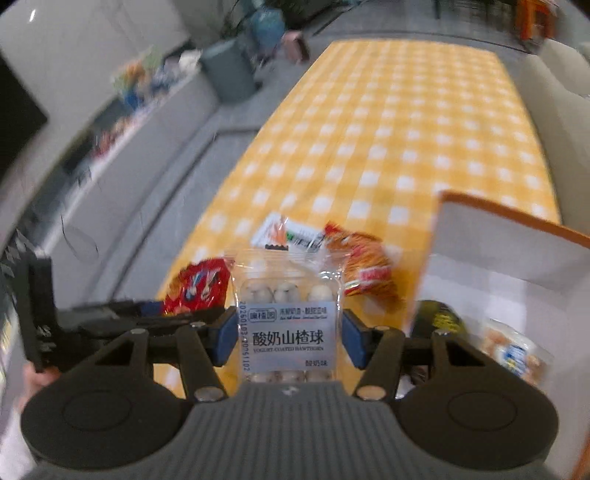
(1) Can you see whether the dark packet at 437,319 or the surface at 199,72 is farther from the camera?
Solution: the surface at 199,72
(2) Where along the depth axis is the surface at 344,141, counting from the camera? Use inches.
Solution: 17.0 inches
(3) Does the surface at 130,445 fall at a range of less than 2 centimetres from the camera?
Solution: no
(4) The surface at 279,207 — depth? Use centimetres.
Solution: 39.4 centimetres
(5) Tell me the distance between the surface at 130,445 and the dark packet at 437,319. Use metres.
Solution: 0.259 metres
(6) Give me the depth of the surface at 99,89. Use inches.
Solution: 44.0 inches
